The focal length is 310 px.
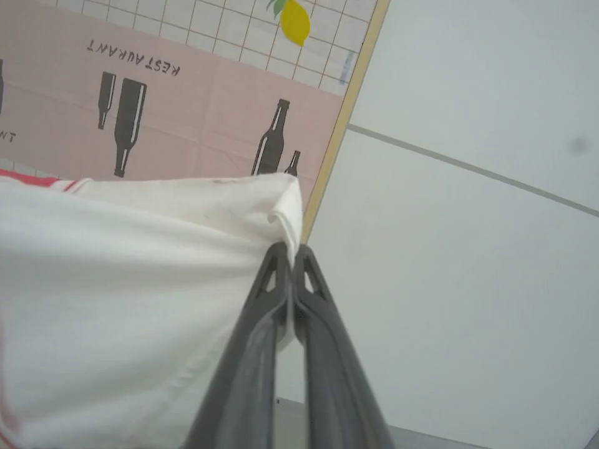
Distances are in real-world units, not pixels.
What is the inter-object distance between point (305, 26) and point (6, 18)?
0.490m

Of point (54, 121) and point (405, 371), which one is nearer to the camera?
point (54, 121)

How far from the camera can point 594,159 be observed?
2.533 feet

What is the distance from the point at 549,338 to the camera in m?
0.912

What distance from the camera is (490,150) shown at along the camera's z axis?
0.749 m

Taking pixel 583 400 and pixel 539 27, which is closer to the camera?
pixel 539 27

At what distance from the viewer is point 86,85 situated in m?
0.495

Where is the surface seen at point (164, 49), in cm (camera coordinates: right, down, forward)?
(-22.5, -29.2, 49.3)

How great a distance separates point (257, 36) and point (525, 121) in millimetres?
644

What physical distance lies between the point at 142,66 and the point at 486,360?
114.0 centimetres

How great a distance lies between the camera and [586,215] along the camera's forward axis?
81.2 cm

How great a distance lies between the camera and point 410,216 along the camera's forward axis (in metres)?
0.803

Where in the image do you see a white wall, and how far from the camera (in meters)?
(503, 280), 0.865 meters

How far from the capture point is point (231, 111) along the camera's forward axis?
1.734 feet

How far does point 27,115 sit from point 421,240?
886mm

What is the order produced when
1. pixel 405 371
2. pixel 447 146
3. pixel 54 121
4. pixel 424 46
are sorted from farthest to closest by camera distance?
1. pixel 405 371
2. pixel 447 146
3. pixel 424 46
4. pixel 54 121

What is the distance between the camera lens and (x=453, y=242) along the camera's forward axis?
0.818 metres

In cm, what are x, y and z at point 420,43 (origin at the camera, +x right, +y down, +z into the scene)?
(25.7, -38.6, 66.5)
